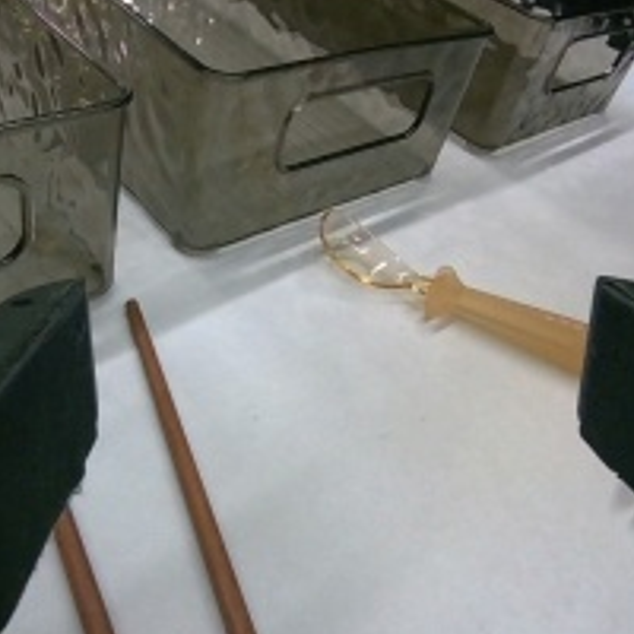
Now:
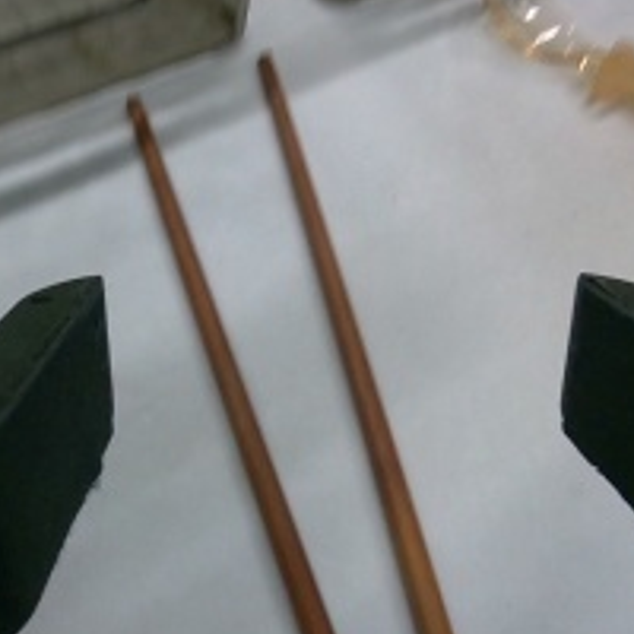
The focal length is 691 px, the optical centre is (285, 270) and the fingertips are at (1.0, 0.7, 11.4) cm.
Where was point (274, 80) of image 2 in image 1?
[139, 321]
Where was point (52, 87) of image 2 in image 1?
out of view
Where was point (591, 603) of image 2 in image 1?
out of view
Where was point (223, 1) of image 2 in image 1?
[91, 258]
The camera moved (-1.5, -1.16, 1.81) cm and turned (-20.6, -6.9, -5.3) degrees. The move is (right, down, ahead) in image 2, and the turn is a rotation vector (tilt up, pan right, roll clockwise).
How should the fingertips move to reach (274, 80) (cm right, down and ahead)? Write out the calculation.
Match in image 1: (139, 321)
Lens distortion: small
With the camera's turn undone = (139, 321) rotated by (20.6, 6.9, 5.3) degrees = (228, 58)
Shift in x = 228 - 274 = -46 px
Pixels from centre = 228 - 285 = -57 px
Depth = (focal length * move right - pixels from centre * move ahead) / shift = (691 * (-1.5) - (-57) * 1.81) / (-46) = (-1036.5 - (-103.17)) / (-46) = -933.33 / (-46) = 20.3 cm
Right of the camera = (x - centre x) * depth / focal length = (274 - 285) * 20.3 / 691 = -0.3 cm
Down from the camera = (y - centre y) * depth / focal length = (80 - 270) * 20.3 / 691 = -5.6 cm
From the fingertips = (right, down, depth) - fingertips = (-0.3, -5.6, 20.3) - (1.0, 0.7, 11.4) = (-1.3, -6.3, 8.9) cm
Between the fingers? no
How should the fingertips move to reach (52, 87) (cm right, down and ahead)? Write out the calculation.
Match in image 1: out of view, so can't triangulate
Depth by eye ≈ 18.2 cm
Right of the camera = (x - centre x) * depth / focal length = (52 - 285) * 18.2 / 691 = -6.1 cm
Down from the camera = (y - centre y) * depth / focal length = (87 - 270) * 18.2 / 691 = -4.8 cm
From the fingertips = (right, down, depth) - fingertips = (-6.1, -4.8, 18.2) - (1.0, 0.7, 11.4) = (-7.1, -5.5, 6.8) cm
Between the fingers? no
